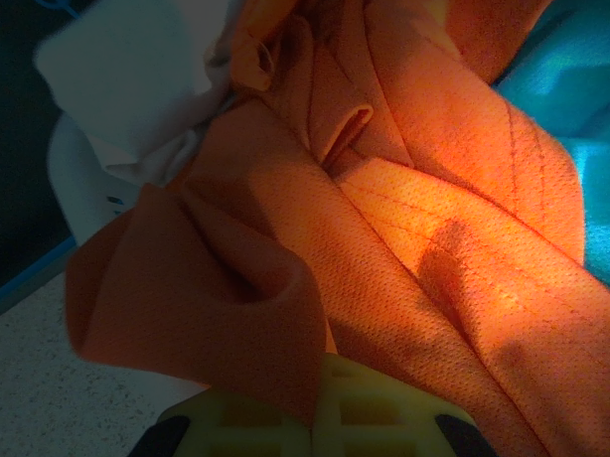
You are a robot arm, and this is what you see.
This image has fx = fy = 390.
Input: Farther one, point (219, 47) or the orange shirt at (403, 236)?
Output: Point (219, 47)
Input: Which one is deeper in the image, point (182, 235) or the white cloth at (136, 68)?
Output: The white cloth at (136, 68)
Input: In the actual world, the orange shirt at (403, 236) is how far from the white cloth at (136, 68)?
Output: 11.4 cm
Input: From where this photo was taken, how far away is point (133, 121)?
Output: 15.5 cm
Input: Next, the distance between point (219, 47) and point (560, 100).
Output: 11.9 cm
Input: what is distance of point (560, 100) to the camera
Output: 12.0 cm
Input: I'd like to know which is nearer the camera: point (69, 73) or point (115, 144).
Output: Point (69, 73)
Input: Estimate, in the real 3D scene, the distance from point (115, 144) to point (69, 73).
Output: 3.4 cm
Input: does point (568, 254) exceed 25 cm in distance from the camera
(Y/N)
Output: N
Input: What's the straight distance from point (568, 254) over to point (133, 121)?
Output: 15.7 cm
